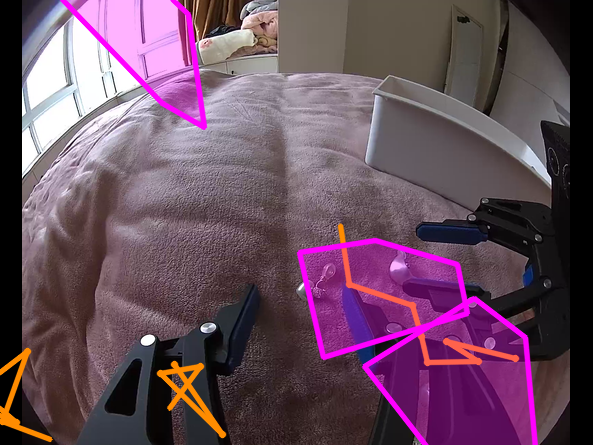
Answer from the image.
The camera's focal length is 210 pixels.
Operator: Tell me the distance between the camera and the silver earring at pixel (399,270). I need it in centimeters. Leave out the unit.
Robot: 14.1
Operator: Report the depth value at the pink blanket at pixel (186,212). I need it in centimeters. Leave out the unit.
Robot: 14.6
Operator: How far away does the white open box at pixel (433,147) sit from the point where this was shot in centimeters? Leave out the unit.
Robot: 17.3
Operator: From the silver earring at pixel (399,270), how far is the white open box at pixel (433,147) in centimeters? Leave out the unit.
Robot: 14.0
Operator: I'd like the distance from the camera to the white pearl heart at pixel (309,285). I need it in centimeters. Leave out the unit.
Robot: 13.2
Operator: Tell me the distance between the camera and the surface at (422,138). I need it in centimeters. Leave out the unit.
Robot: 17.2
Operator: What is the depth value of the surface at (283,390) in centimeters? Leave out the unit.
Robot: 9.3
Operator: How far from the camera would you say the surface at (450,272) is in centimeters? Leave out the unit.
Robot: 14.6
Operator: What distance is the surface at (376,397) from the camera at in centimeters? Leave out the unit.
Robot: 9.2
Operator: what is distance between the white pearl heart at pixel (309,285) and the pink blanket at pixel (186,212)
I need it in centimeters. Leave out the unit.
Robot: 10.7
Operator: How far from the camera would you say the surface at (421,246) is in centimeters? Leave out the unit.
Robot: 16.2
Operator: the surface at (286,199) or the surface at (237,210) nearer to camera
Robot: surface at (237,210)
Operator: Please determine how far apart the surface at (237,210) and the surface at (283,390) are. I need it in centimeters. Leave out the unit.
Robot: 12.6
